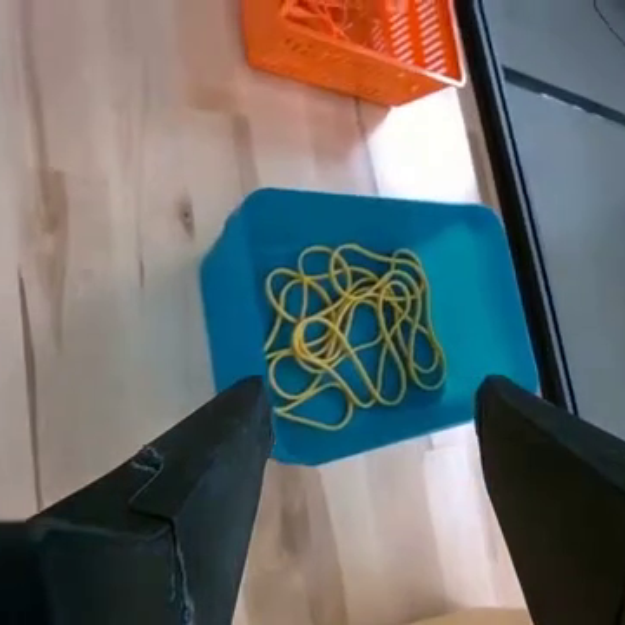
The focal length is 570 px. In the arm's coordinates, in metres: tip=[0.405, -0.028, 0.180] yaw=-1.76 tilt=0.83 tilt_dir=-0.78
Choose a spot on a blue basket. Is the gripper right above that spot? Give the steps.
Blue basket: at (473, 261)
Where the gripper would land: (136, 450)
Offset right in the image ≈ 0.192 m
Offset up in the image ≈ 0.124 m
Image right, in the arm's axes = (cos(yaw), sin(yaw)) = (cos(-1.76), sin(-1.76)) = (-0.188, -0.982)
Image up, in the arm's axes = (-sin(yaw), cos(yaw)) = (0.982, -0.188)
Move = offset right × image right + offset up × image up = 0.192 × (-0.188, -0.982) + 0.124 × (0.982, -0.188) = (0.086, -0.212) m
Target = tip + move = (0.405, -0.028) + (0.086, -0.212) = (0.491, -0.240) m
Length of the move = √(0.086² + (-0.212)²) = 0.229 m
Lined up (within 0.02 m)? 0.229 ≥ 0.02, so no
